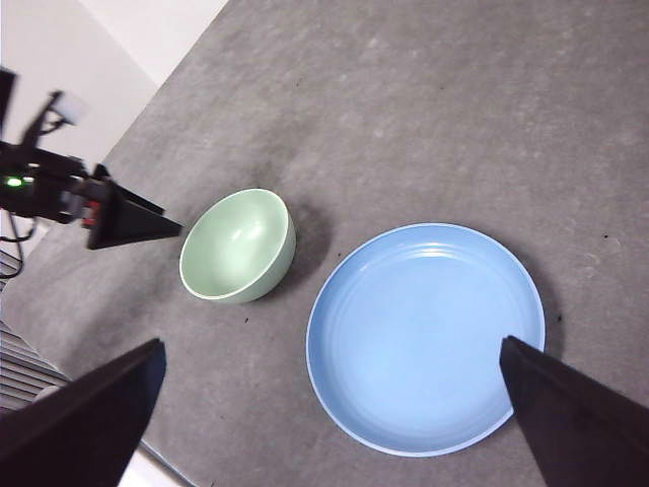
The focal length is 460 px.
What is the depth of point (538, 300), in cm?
34.5
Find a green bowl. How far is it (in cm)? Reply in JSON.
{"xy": [237, 253], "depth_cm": 53.8}
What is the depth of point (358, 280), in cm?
44.2
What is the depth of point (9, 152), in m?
0.399
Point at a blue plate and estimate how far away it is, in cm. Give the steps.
Pixel: (413, 315)
Edge pixels: (370, 447), (473, 230)
Size in pixels = sqrt((473 - 370)^2 + (447 - 230)^2) = 240 px
True size: about 19.7 cm
Distance from the camera = focal length * true size / size in pixels = 460 * 19.7 / 240 = 37.8 cm
